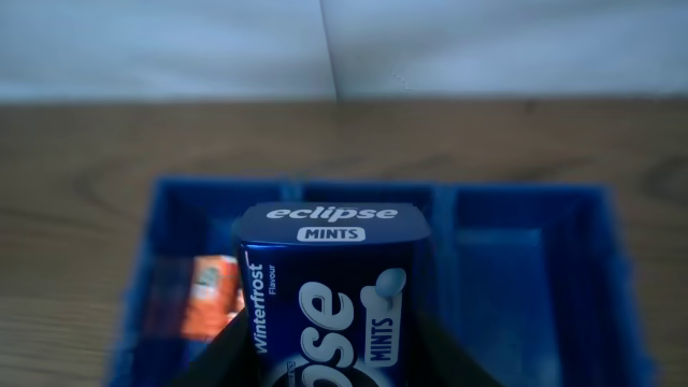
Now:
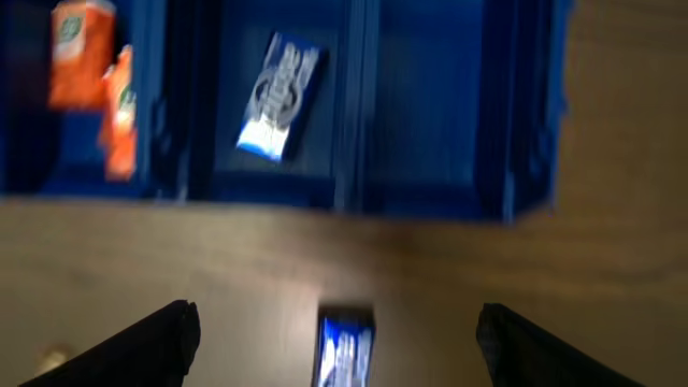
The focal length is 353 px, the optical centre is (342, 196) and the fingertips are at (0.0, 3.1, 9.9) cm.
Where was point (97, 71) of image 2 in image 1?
[224, 309]
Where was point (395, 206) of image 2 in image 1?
out of view
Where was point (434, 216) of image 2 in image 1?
out of view
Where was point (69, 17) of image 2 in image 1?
[207, 266]
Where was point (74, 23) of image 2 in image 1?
[211, 271]
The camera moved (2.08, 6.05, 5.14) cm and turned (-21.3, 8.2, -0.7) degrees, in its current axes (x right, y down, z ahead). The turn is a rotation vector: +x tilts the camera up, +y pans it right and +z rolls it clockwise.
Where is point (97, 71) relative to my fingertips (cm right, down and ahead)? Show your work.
In image 1: (224, 309)
Lens distortion: small
With the camera's turn undone = (224, 309) rotated by (21.3, -8.2, 0.7) degrees = (171, 175)
Parallax in y = 175 - 71 = 104 px
Pixels from centre = 175 - 196 = -21 px
Depth = (focal length * move down - pixels from centre * move ahead) / parallax = (353 * 6.05 - (-21) * 5.14) / 104 = (2135.65 - (-107.94)) / 104 = 2243.59 / 104 = 21.6 cm
Right of the camera ≈ -15.1 cm
Down from the camera ≈ -7.8 cm
From the fingertips = (right, down, depth) - fingertips = (-15.1, -7.8, 21.6) - (0.0, 3.1, 9.9) = (-15.1, -10.9, 11.7) cm
Would closing now pinch that exact spot? no
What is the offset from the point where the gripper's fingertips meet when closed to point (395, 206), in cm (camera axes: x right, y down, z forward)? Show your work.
In image 1: out of view, so can't triangulate
Depth ≈ 22.3 cm
Right of the camera = (x - centre x) * depth / focal length = (395 - 342) * 22.3 / 353 = 3.3 cm
Down from the camera = (y - centre y) * depth / focal length = (206 - 196) * 22.3 / 353 = 0.6 cm
From the fingertips = (right, down, depth) - fingertips = (3.3, 0.6, 22.3) - (0.0, 3.1, 9.9) = (3.3, -2.5, 12.4) cm
Would closing now pinch that exact spot? no
